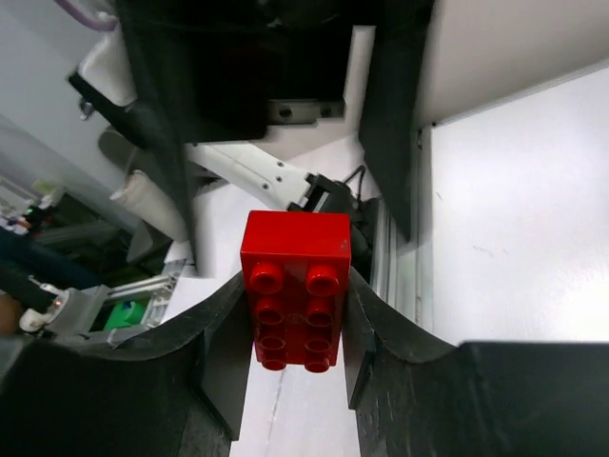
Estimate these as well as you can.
nearer the camera, point (47, 189) or point (548, 140) - Point (548, 140).
nearer the camera, point (479, 144) or point (208, 219) - Point (479, 144).
nearer the camera, point (75, 135) or point (243, 155) - Point (243, 155).
point (590, 109) observed depth - 49 centimetres.
point (208, 219) / point (47, 189) distance - 233 centimetres.
